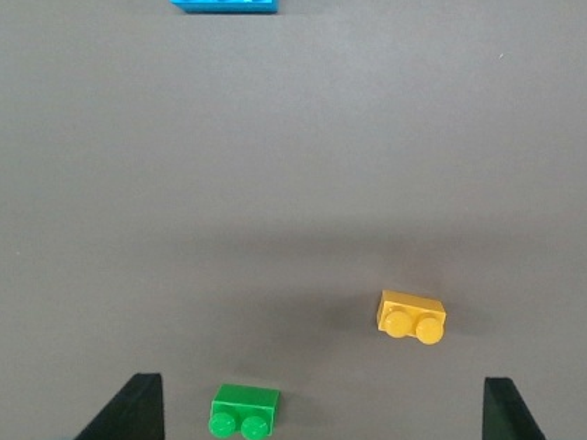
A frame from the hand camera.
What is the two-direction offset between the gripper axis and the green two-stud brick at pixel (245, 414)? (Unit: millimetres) left: 103 mm / down: 197 mm
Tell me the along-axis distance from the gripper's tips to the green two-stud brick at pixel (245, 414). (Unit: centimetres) 35.2 cm
